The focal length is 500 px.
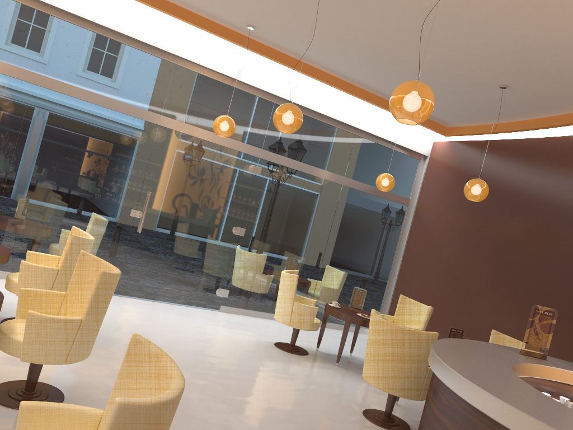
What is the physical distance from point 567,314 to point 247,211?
15.2ft

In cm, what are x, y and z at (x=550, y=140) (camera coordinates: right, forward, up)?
(381, 715, 107)

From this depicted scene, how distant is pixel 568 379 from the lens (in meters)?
3.78

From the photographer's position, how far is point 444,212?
8.69 metres

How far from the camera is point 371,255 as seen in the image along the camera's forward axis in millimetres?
9065

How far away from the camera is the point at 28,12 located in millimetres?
6156

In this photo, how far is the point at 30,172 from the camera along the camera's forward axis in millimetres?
6363

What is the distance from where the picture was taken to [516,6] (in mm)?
4389

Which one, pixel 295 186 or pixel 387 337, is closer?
pixel 387 337

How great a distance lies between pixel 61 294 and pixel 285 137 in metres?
4.88

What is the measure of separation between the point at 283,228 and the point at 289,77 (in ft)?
7.92

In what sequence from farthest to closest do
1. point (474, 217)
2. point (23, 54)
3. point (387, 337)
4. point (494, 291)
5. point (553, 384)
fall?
1. point (474, 217)
2. point (494, 291)
3. point (23, 54)
4. point (387, 337)
5. point (553, 384)

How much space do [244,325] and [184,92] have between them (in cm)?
351

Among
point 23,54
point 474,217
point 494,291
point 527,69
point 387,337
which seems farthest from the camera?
point 474,217

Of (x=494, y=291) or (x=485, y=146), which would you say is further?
(x=485, y=146)

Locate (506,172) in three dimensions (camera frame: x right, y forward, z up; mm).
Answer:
(3426, 7741, 668)

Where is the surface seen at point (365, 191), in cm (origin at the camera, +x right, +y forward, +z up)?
(140, 882, 42)

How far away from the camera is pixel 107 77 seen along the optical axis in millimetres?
6658

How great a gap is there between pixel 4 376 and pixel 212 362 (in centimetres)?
208

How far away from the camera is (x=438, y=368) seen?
289 cm

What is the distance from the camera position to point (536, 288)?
6766mm

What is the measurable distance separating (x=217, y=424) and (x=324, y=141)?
17.9ft

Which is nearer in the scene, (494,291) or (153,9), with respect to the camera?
(153,9)
